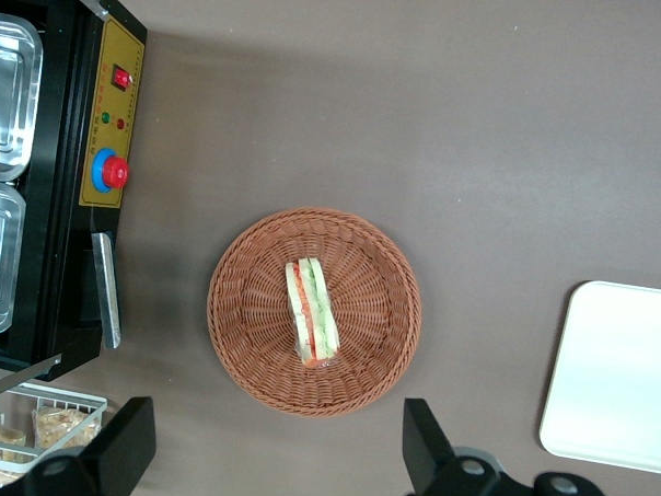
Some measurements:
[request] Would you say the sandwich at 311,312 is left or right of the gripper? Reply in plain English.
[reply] I'd say right.
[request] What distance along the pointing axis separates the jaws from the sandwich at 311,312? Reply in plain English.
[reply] 14.6 inches along the approach axis.
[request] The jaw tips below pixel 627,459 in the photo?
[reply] No.
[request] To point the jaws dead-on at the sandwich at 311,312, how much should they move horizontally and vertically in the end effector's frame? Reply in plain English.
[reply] You'd move 0.4 inches to the right and 2.6 inches down.
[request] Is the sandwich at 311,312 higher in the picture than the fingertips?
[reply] Yes.
